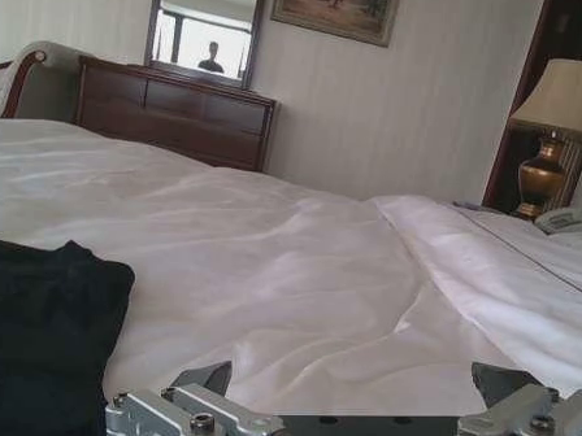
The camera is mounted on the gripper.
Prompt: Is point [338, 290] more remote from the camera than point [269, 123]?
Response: Nope.

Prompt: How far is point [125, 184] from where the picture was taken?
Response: ~3.3 ft.

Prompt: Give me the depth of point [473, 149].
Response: ~11.7 ft.

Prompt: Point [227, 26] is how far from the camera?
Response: ~11.4 ft.

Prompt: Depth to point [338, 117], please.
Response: ~11.7 ft.

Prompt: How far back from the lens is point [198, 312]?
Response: ~1.8 ft.

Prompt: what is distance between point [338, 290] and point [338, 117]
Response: ~9.9 ft.

